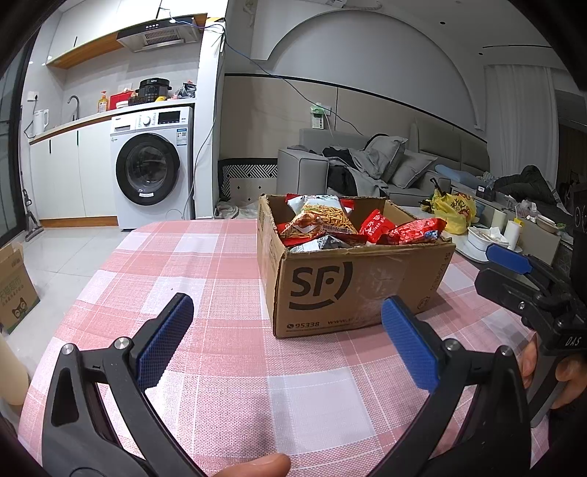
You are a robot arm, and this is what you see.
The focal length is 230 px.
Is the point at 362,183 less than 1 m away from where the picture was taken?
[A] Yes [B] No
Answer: B
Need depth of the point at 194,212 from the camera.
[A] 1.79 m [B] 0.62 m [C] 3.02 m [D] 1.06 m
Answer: A
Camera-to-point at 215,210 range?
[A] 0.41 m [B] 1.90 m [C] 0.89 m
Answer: B
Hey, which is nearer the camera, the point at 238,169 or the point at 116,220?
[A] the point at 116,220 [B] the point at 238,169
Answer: A
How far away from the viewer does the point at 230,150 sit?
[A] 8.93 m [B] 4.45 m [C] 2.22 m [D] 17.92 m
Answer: C
